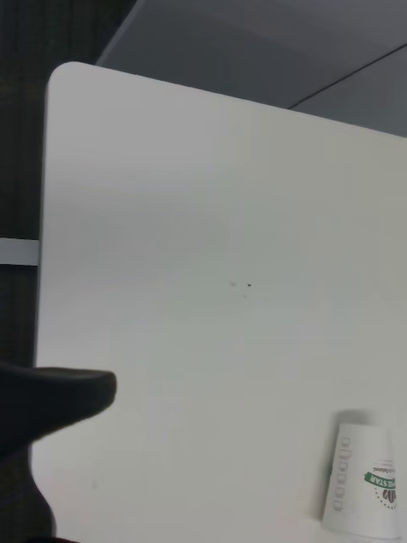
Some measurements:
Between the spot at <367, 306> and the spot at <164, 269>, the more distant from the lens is the spot at <367, 306>.
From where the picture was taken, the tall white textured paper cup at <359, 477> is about 57.7 cm away.
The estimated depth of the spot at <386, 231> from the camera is 68.9 cm.
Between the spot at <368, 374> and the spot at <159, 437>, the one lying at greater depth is the spot at <368, 374>.
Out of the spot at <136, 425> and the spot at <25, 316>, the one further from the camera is the spot at <25, 316>.
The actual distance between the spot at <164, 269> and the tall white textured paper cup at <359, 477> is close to 31.5 cm.
